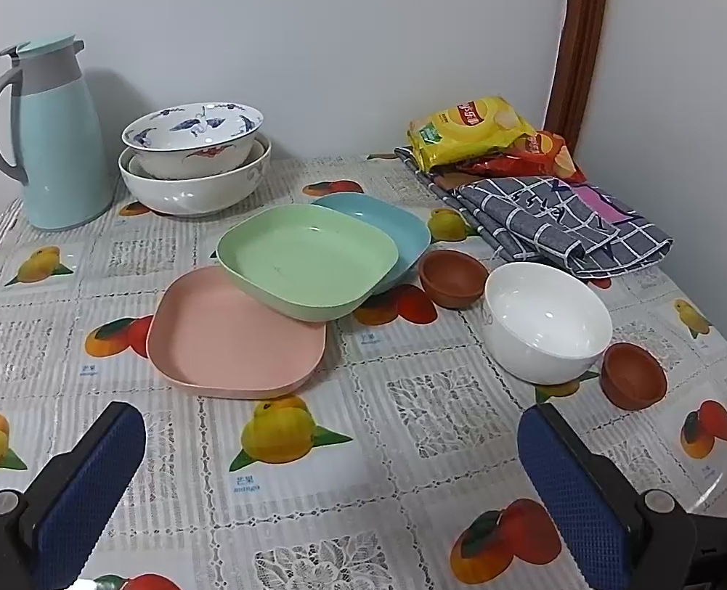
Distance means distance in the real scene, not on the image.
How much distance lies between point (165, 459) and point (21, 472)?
11.9 cm

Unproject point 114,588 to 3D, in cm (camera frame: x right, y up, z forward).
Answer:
(-14.7, -18.2, 19.6)

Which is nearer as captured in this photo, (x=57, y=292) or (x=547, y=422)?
(x=547, y=422)

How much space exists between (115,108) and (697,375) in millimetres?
810

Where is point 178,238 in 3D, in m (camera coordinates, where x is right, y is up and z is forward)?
(-0.209, 0.063, 0.472)

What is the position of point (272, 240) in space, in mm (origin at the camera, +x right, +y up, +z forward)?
(-87, 52, 421)

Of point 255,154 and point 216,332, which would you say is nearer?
point 216,332

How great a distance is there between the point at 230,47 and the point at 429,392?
52.6 cm

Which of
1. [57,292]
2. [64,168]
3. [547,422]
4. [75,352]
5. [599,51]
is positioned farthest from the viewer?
[599,51]

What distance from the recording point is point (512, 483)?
290 mm

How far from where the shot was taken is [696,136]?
52.7 centimetres

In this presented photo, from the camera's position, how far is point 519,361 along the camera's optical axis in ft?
1.107

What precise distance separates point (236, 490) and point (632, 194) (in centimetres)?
77.2

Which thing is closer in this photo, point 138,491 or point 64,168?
point 138,491

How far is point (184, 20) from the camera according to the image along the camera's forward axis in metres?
0.494

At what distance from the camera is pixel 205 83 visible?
1.840 feet

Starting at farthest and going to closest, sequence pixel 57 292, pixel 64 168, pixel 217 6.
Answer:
pixel 217 6
pixel 64 168
pixel 57 292

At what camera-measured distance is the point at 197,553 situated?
228 mm

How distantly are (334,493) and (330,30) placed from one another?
1.981 ft

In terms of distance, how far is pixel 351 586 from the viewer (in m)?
0.227

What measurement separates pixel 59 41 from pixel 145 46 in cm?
16.0

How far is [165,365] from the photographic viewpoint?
0.323m

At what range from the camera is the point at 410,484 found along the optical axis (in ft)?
0.938
